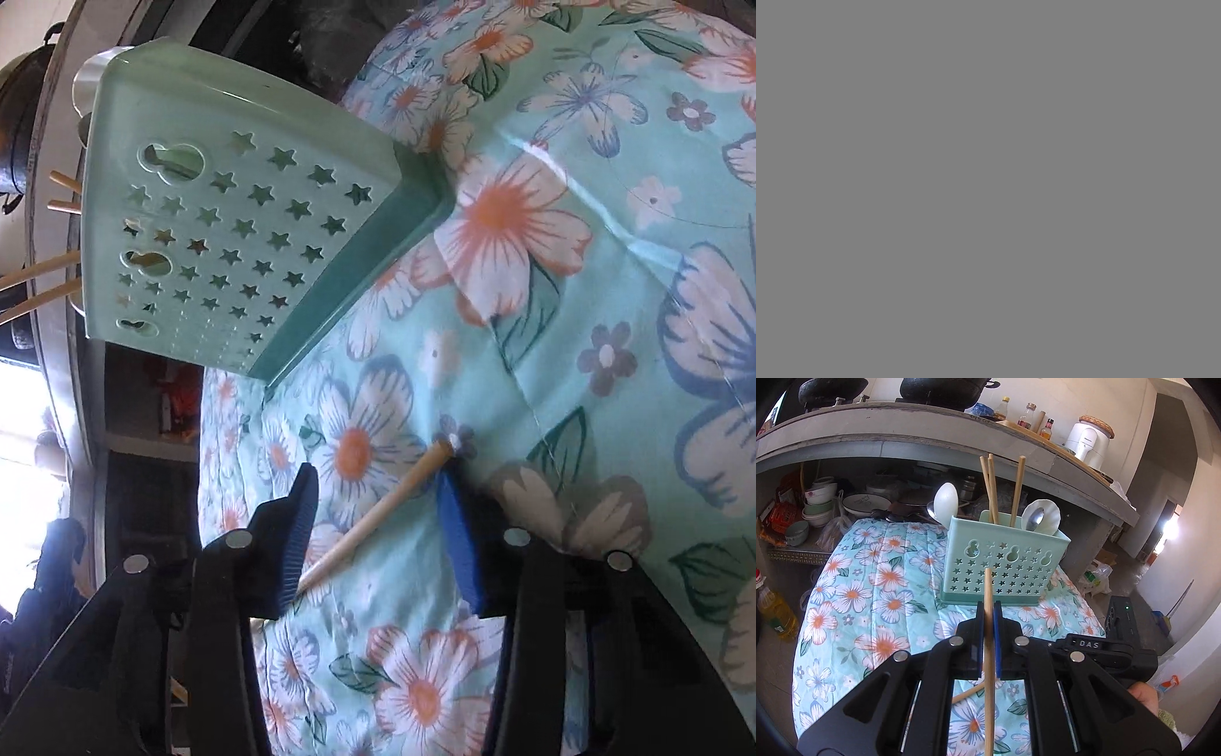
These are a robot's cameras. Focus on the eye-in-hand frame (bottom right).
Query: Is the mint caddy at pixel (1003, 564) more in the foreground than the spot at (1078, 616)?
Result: yep
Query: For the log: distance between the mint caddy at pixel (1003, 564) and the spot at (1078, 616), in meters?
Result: about 0.235 meters
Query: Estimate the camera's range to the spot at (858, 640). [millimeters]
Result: about 164 millimeters
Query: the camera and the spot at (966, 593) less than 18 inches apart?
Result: yep
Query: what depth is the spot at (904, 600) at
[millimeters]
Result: about 248 millimeters
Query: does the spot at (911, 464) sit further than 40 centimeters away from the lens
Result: yep
